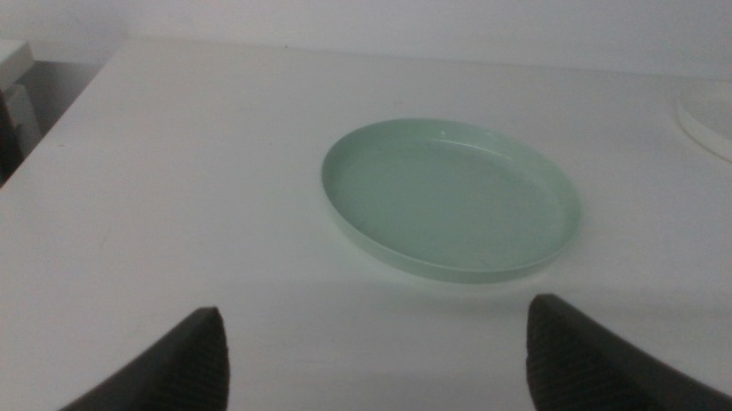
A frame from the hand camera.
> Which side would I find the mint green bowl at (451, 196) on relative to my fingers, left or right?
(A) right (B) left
(A) right
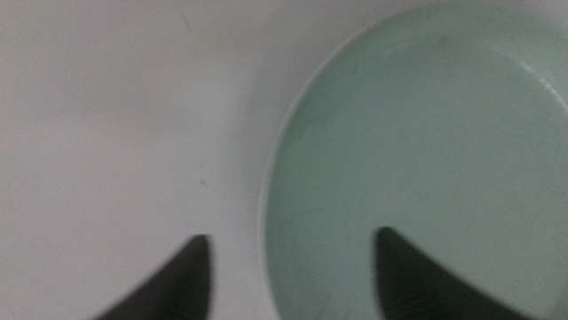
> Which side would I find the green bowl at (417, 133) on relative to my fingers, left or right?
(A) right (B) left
(A) right
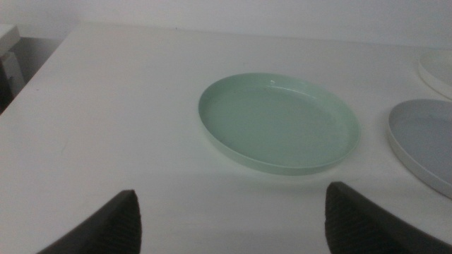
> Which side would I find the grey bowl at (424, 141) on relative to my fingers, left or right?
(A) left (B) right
(B) right
